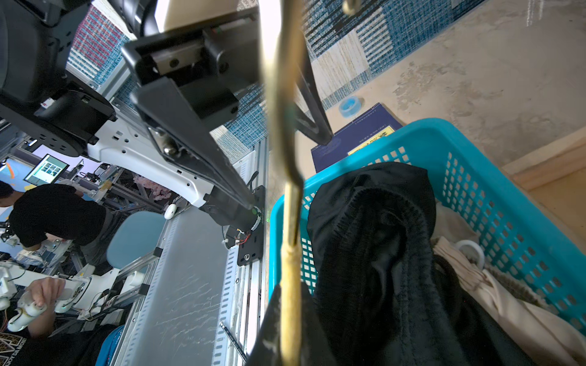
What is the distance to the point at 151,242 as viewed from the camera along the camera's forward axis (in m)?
1.303

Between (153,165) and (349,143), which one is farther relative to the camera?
(349,143)

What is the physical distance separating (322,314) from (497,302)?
5.05 inches

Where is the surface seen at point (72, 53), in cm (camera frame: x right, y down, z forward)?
(-56.0, -30.7, 52.9)

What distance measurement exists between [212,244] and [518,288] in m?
0.596

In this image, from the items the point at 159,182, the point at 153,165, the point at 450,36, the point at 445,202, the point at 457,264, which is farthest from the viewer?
the point at 450,36

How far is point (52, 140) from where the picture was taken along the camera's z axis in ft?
0.985

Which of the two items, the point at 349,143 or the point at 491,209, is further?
the point at 349,143

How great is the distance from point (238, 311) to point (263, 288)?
0.227 ft

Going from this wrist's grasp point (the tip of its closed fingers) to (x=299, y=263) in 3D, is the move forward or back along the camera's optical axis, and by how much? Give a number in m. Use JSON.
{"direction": "back", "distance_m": 0.024}

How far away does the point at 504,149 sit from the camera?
27.9 centimetres

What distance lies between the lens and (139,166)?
359 millimetres

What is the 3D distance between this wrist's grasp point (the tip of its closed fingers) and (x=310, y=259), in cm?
24.2

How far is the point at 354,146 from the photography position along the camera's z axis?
0.441m

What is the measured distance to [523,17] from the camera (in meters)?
0.366

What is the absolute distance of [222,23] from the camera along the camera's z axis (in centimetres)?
13.1

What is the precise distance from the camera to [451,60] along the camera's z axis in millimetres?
412

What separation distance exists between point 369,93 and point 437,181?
31.3 cm

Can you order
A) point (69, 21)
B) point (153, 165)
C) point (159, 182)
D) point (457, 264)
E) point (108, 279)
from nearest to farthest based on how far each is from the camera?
point (457, 264) < point (69, 21) < point (153, 165) < point (159, 182) < point (108, 279)

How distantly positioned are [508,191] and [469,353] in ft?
0.395

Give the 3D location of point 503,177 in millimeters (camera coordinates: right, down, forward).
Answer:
(183, -3, 176)

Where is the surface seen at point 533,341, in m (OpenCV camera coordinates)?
(0.159, 0.098, 0.134)

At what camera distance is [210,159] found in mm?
129

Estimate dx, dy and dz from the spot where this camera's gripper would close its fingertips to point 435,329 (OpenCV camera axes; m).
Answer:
(0.096, 0.040, 0.040)

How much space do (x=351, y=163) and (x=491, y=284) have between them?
7.08 inches

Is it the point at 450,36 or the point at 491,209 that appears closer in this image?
the point at 491,209

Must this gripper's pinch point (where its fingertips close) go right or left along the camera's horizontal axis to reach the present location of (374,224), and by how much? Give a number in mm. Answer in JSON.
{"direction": "right", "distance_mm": 94}
